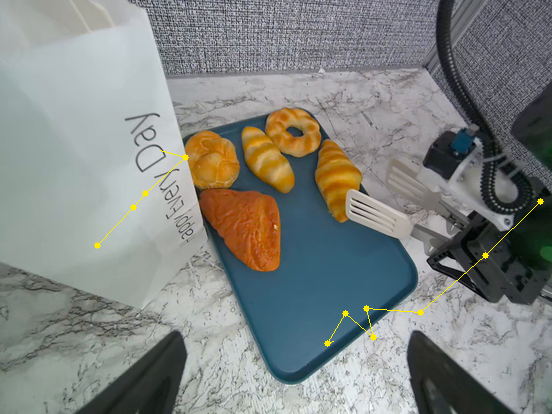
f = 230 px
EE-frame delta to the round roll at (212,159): 4.4 inches to the left, then 0.1 inches up, then 10.5 inches forward
